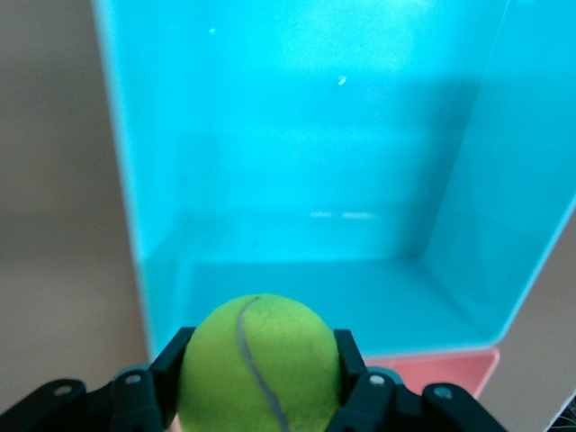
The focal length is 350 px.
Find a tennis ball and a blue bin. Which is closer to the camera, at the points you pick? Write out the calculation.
Tennis ball: pixel (261, 369), depth ≈ 12.2 cm
Blue bin: pixel (363, 159), depth ≈ 27.5 cm
Comparison: 12.2 < 27.5
Answer: tennis ball
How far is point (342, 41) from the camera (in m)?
0.230
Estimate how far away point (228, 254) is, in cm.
29.5
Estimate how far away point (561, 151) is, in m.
0.200
